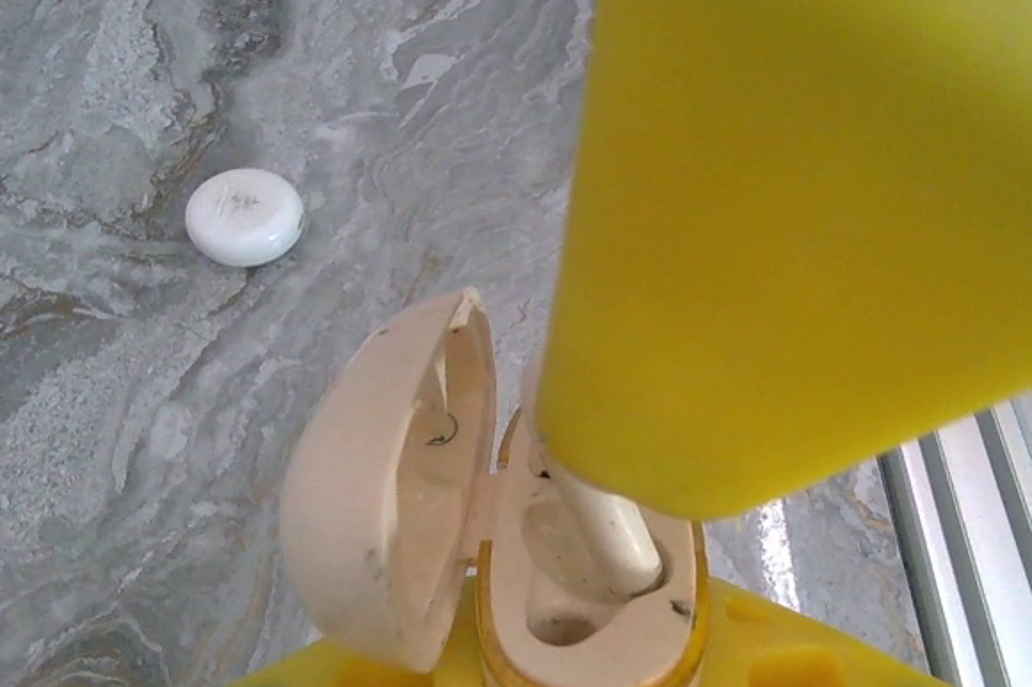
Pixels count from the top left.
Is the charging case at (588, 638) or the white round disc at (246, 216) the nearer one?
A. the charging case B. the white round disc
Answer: A. the charging case
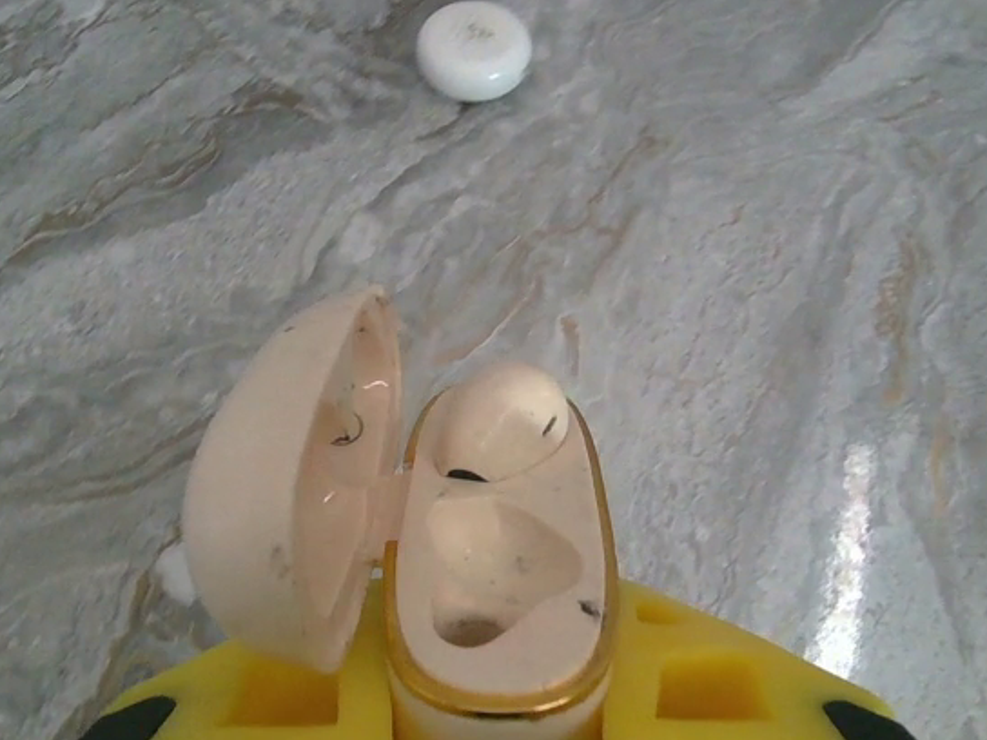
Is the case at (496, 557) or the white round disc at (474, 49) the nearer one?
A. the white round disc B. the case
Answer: B. the case
